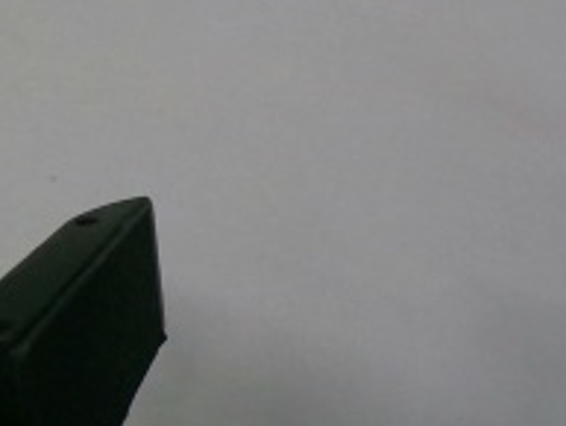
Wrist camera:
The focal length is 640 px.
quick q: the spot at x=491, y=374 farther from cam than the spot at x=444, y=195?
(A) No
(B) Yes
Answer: A
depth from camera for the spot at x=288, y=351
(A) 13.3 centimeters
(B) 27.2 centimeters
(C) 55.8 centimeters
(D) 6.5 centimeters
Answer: A
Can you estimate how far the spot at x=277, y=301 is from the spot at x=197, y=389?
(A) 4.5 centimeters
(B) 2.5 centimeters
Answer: B
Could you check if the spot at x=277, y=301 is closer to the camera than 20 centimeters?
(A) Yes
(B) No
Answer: A
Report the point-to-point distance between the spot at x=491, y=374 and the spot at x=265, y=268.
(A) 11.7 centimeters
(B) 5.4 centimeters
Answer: B
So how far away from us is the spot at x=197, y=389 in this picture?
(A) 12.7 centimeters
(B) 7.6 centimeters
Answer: A
